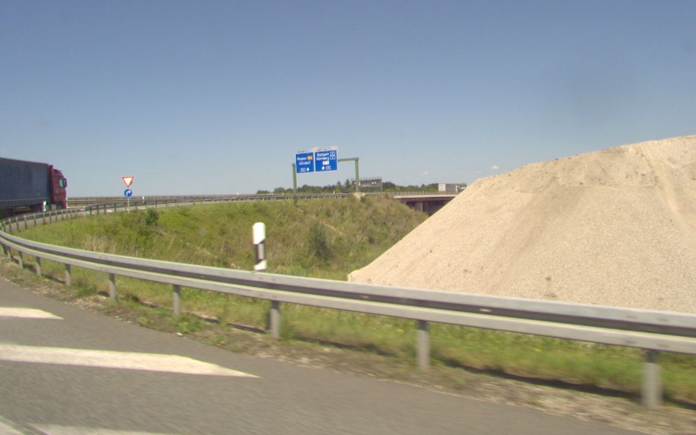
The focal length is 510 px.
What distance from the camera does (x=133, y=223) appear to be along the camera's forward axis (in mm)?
38548

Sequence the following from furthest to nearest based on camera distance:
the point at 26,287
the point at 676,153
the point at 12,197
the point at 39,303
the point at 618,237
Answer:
the point at 12,197 → the point at 676,153 → the point at 618,237 → the point at 26,287 → the point at 39,303

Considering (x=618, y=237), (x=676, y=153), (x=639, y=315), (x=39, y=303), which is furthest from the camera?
(x=676, y=153)

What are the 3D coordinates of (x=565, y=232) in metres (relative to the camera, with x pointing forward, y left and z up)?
(26.80, -11.48, -0.74)

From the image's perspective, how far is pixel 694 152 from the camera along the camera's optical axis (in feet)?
95.1

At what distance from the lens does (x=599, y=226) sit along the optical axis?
26.2 m

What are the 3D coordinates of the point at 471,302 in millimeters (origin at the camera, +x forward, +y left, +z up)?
(26210, -6351, -4156)

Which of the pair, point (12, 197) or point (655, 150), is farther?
point (12, 197)

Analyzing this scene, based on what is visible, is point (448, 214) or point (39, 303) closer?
point (39, 303)

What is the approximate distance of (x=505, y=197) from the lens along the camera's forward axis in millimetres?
33057

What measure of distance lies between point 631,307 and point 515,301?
4923 mm

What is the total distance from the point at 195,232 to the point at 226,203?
60.4ft

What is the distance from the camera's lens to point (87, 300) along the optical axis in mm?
8911

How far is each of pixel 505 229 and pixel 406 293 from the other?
684 cm

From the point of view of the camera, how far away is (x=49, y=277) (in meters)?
11.7

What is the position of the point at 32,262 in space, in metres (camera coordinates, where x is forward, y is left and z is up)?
(13.67, 8.19, -1.12)

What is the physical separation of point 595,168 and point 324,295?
18.5 meters

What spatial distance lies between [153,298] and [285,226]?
57.6 metres

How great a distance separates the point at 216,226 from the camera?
5490 cm

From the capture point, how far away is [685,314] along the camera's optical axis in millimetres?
20845

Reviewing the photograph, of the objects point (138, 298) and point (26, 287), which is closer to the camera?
point (138, 298)

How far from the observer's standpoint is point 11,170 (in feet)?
115

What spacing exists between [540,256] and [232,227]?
125 feet
